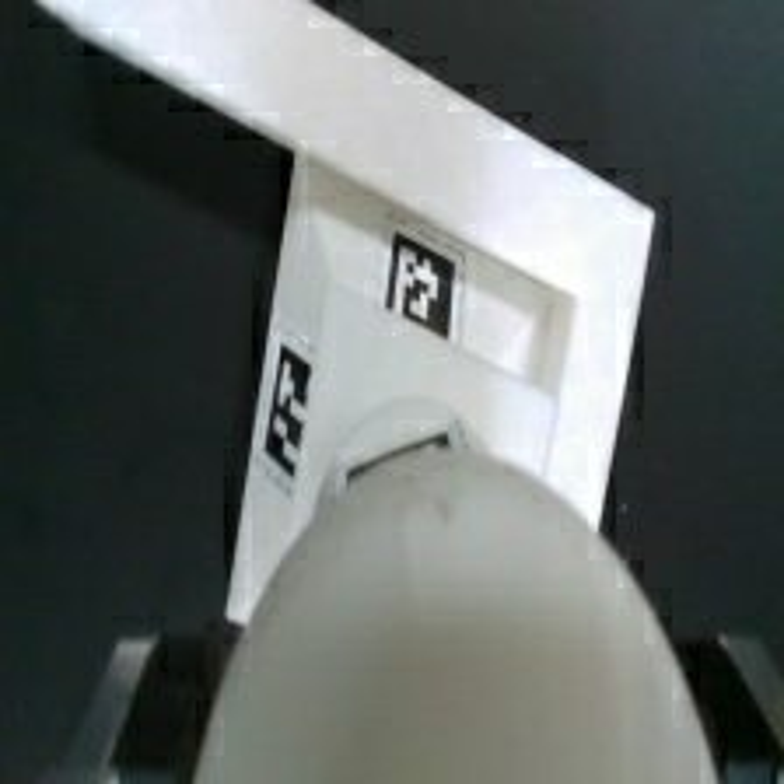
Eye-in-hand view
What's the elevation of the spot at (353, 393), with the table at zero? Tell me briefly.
The spot at (353, 393) is 6.5 centimetres above the table.

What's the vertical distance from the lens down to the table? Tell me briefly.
The lens's height over the table is 18.6 centimetres.

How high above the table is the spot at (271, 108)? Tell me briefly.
The spot at (271, 108) is 3.1 centimetres above the table.

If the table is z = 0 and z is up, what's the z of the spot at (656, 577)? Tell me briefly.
Measured up from the table, the spot at (656, 577) is at 0.0 centimetres.

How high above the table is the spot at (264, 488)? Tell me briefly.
Measured up from the table, the spot at (264, 488) is at 1.5 centimetres.

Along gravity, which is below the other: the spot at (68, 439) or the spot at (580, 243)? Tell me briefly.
The one that's lower is the spot at (68, 439).

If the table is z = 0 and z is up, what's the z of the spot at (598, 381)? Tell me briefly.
Measured up from the table, the spot at (598, 381) is at 2.9 centimetres.

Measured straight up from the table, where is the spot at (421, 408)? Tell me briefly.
Relative to the table, the height of the spot at (421, 408) is 6.7 centimetres.

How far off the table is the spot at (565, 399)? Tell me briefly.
Relative to the table, the height of the spot at (565, 399) is 2.8 centimetres.

